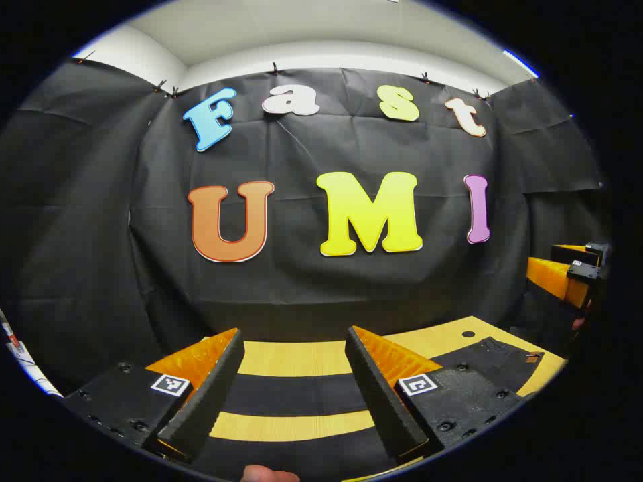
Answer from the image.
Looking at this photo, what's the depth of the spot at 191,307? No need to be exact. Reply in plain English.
The spot at 191,307 is at a depth of 67 cm.
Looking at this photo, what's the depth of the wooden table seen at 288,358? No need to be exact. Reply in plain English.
The wooden table seen at 288,358 is at a depth of 56 cm.
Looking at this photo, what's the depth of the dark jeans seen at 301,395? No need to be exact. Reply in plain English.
The dark jeans seen at 301,395 is at a depth of 36 cm.
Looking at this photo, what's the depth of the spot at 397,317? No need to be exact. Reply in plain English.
The spot at 397,317 is at a depth of 74 cm.
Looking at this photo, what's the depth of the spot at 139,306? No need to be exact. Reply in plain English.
The spot at 139,306 is at a depth of 61 cm.
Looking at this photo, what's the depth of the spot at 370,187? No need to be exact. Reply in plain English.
The spot at 370,187 is at a depth of 75 cm.
